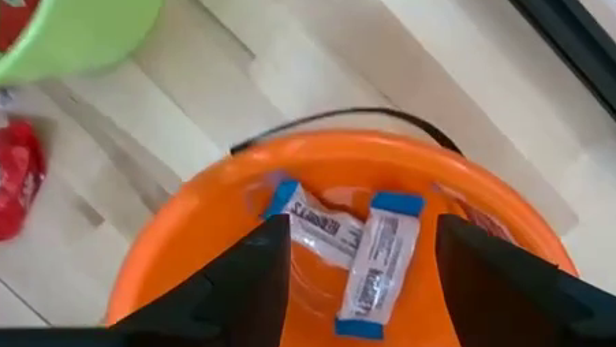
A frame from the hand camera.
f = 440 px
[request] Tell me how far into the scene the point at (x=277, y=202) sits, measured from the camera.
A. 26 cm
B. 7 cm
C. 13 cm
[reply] A. 26 cm
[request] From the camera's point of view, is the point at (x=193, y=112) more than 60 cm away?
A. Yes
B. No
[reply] B. No
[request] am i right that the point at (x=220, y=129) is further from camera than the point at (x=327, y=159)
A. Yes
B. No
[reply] A. Yes
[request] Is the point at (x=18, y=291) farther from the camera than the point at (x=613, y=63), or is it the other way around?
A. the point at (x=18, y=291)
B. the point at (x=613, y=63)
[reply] A. the point at (x=18, y=291)
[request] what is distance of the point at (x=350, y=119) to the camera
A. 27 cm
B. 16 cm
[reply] A. 27 cm
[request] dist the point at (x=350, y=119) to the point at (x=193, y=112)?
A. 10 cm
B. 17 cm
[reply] A. 10 cm
